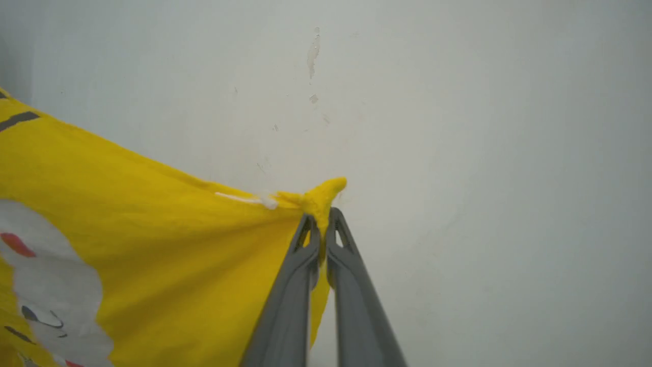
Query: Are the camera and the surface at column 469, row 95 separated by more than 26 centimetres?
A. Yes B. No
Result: A
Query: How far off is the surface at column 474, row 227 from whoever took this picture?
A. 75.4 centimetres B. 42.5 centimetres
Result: B
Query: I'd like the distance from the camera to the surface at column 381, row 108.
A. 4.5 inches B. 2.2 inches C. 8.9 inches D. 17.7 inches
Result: D
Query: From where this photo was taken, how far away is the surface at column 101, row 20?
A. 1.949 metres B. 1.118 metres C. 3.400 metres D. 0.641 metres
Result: D
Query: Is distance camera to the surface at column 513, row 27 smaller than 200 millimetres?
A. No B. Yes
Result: A
